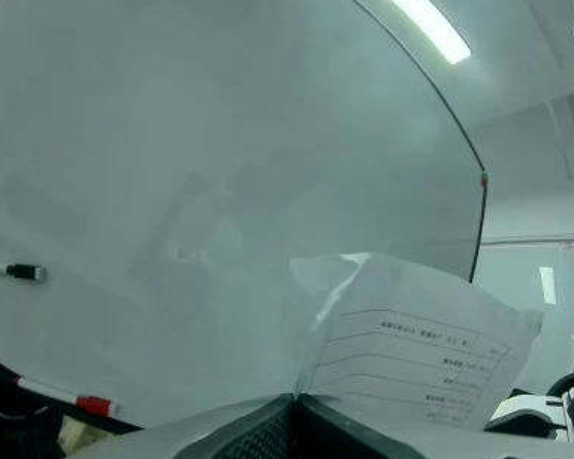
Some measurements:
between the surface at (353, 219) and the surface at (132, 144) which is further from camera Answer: surface at (353, 219)
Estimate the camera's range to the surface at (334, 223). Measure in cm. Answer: 30
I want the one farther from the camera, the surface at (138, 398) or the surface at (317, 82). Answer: surface at (317, 82)
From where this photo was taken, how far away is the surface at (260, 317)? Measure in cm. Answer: 24
